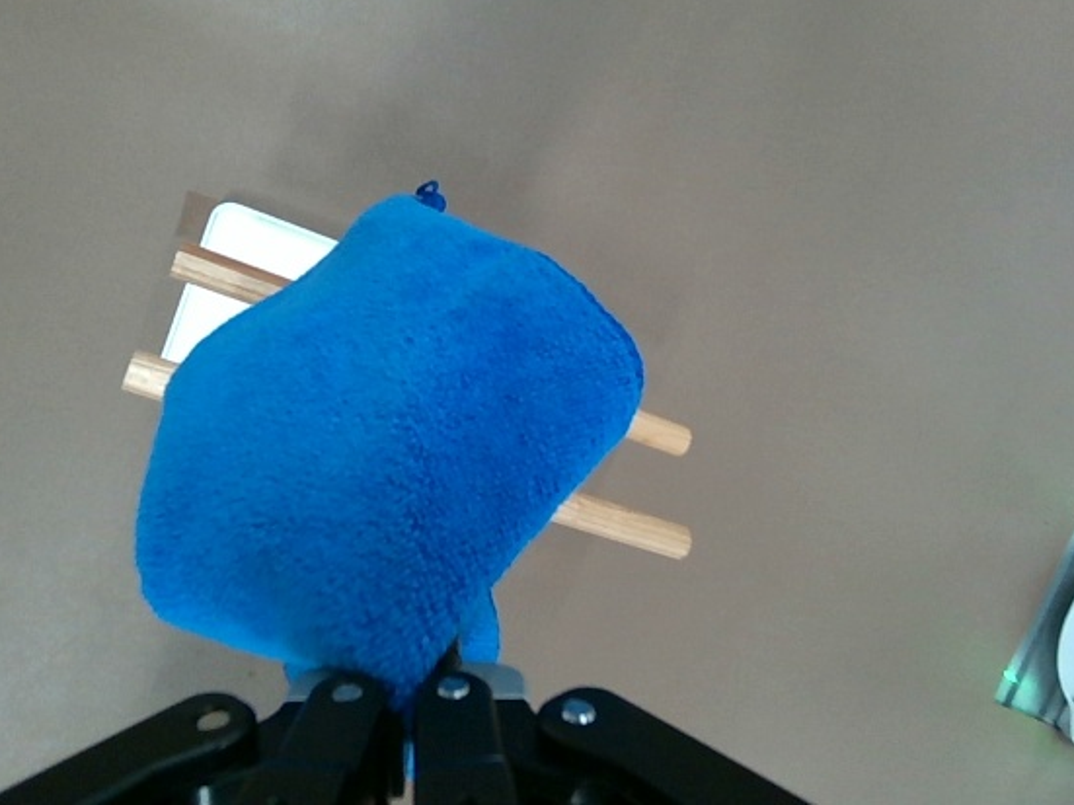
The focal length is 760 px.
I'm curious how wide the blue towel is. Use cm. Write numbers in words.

nine centimetres

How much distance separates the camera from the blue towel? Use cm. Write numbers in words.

sixteen centimetres

